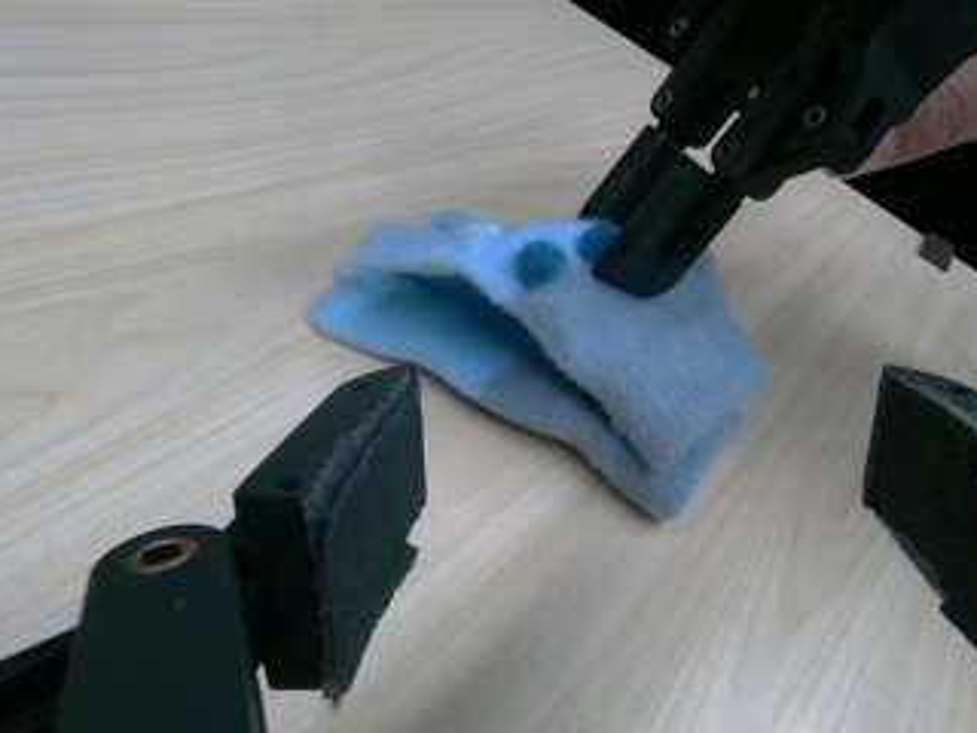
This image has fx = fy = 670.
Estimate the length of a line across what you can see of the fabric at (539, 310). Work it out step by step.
True size ≈ 13.0 cm
Edge pixels: (385, 225), (738, 421)
Size in pixels = √((738 − 385)² + (421 − 225)²) = 404 px
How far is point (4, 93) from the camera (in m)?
0.212
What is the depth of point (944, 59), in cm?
14.1
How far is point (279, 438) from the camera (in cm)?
16.5
